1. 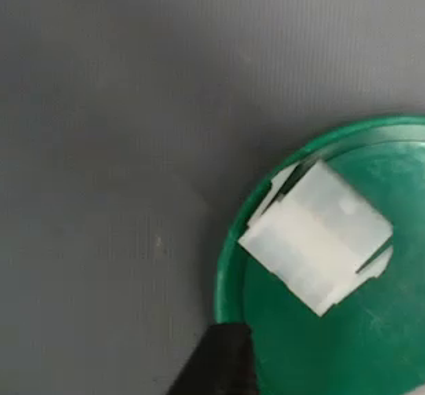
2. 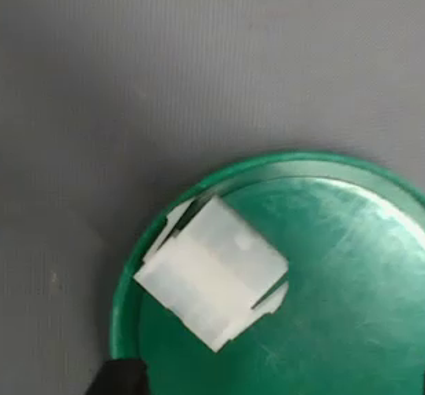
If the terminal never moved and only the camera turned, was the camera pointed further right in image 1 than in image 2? no
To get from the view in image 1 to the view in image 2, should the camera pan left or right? right
